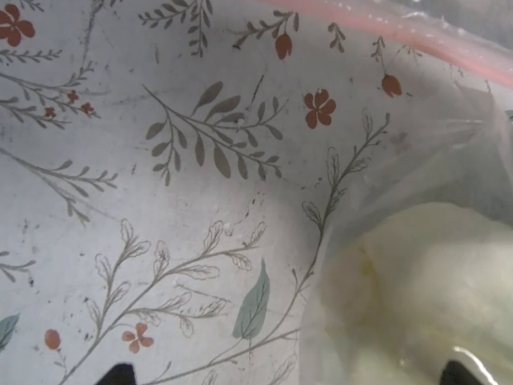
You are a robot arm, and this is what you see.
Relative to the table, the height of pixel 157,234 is zero centimetres.
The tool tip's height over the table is eight centimetres.
